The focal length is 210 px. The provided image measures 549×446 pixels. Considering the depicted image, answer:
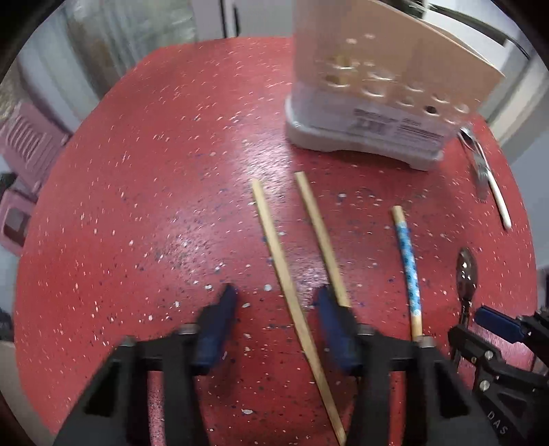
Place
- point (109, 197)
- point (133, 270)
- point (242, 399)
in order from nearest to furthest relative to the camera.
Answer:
point (242, 399), point (133, 270), point (109, 197)

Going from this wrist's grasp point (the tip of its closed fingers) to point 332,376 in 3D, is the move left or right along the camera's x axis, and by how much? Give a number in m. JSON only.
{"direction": "right", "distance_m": 0.036}

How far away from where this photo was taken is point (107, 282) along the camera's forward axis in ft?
0.414

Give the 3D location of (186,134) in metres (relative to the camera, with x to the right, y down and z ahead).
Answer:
(-0.087, -0.097, 0.175)

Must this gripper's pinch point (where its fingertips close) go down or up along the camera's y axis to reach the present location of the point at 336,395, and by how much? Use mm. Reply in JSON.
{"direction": "down", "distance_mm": 71}

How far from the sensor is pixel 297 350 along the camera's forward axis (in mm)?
118

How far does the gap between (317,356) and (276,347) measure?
2.7cm

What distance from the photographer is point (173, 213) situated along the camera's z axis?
147 mm

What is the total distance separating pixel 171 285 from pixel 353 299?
4.83 inches

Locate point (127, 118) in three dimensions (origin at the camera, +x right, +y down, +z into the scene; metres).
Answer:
(-0.193, -0.150, 0.191)

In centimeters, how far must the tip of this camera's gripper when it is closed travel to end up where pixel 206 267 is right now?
4.9

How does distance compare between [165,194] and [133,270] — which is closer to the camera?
[133,270]

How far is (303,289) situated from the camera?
131 mm

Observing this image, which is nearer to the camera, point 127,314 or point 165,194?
point 127,314

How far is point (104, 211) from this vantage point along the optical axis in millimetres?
147

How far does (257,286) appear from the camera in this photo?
13.1 cm

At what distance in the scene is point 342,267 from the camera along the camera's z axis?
0.447 feet

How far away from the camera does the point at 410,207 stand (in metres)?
0.153

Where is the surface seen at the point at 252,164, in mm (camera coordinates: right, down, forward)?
(-20, -56, 162)

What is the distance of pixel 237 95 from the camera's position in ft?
0.646

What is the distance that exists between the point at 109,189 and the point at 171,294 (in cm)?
12.7

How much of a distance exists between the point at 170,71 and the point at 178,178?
0.244 m

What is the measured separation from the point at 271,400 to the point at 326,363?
0.043 metres

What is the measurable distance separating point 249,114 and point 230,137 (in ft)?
0.121

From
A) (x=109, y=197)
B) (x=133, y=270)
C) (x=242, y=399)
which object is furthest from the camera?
(x=109, y=197)

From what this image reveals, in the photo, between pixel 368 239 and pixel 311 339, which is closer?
pixel 311 339

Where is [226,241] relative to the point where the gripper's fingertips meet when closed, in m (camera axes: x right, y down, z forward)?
(-0.034, -0.030, 0.010)
